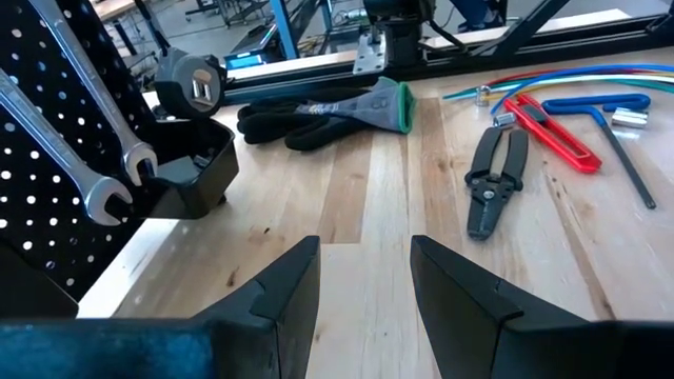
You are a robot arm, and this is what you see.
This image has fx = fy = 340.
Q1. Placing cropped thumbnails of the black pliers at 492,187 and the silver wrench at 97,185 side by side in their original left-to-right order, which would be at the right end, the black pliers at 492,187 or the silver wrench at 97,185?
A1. the black pliers

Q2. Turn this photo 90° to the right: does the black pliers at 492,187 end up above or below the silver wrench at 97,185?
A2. below

